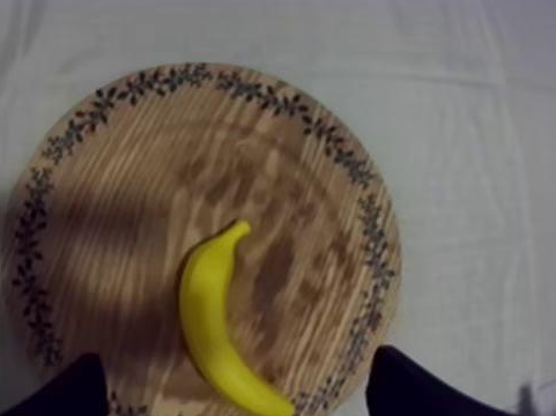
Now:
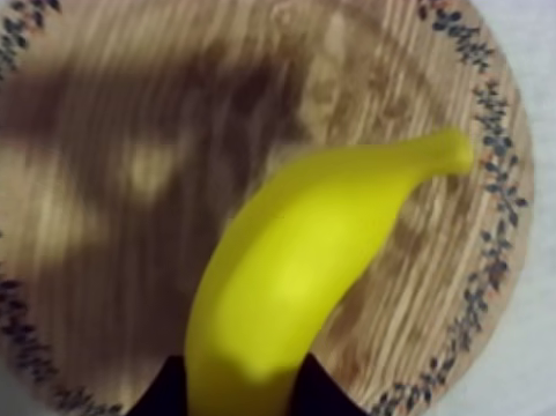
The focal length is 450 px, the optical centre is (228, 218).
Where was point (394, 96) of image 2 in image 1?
[305, 202]
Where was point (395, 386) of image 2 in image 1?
[301, 395]
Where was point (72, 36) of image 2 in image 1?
[112, 141]
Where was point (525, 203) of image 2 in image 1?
[394, 274]
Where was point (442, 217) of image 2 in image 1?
[333, 280]
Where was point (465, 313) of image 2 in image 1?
[350, 346]
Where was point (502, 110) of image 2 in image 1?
[377, 213]
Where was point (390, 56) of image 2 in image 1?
[304, 177]
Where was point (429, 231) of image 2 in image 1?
[324, 289]
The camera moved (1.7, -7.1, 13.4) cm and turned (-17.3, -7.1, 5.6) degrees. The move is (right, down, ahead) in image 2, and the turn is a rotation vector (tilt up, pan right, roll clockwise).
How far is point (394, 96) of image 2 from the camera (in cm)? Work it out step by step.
Match in image 1: (305, 202)
Lens distortion: too large to triangulate
Depth by eye ≈ 22.4 cm
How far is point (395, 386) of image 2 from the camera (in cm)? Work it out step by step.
Match in image 1: (301, 395)
Lens distortion: too large to triangulate
Depth by eye ≈ 24.5 cm
